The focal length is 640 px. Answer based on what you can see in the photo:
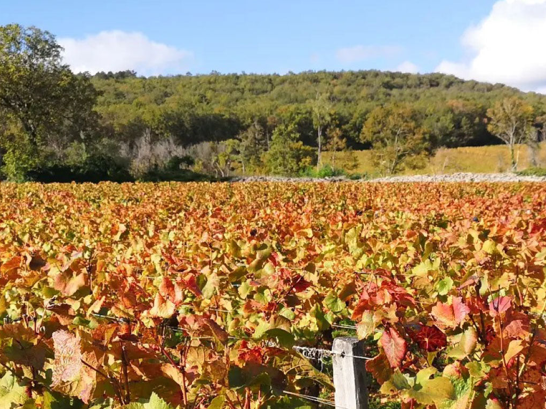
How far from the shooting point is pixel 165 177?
3124 cm

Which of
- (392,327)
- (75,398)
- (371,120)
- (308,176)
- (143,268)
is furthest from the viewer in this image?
(371,120)

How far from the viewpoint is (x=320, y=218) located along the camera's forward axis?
19.8 feet

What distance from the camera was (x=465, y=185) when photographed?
15551mm

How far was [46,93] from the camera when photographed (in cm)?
3203

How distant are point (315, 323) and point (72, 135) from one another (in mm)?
42344

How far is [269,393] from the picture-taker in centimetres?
154

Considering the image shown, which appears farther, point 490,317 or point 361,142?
point 361,142

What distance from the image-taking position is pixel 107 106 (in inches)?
2744

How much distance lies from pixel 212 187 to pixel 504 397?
47.5ft

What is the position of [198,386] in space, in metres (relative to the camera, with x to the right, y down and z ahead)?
(-0.17, 0.43, 1.53)

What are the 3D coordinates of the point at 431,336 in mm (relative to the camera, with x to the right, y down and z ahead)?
(484, 406, 1915)

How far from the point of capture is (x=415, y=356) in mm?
1926

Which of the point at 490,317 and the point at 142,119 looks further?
the point at 142,119

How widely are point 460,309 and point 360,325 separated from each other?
285 mm

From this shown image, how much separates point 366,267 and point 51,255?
1.71m

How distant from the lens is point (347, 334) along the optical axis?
4721 millimetres

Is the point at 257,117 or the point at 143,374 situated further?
the point at 257,117

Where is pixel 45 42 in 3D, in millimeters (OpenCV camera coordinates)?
(-11005, -7923, 32763)

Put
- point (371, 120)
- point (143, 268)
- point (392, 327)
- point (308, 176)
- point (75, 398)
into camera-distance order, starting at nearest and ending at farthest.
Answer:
point (75, 398), point (392, 327), point (143, 268), point (308, 176), point (371, 120)

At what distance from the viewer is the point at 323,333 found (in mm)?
2666

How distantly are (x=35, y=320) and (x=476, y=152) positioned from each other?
62.3 meters

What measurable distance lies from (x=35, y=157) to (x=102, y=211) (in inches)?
982
